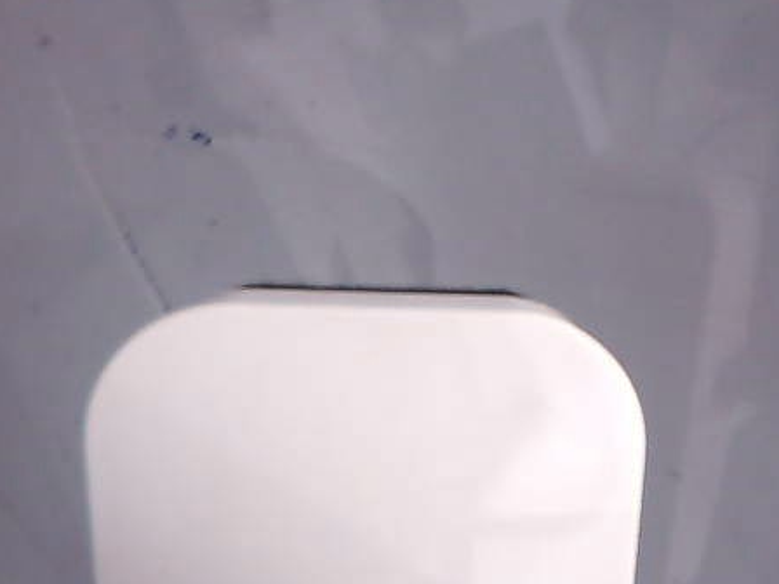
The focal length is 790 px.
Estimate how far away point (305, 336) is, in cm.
8.4
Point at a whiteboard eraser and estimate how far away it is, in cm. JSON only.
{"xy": [369, 551], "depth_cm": 8.8}
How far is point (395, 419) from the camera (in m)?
0.086
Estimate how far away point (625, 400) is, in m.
0.088
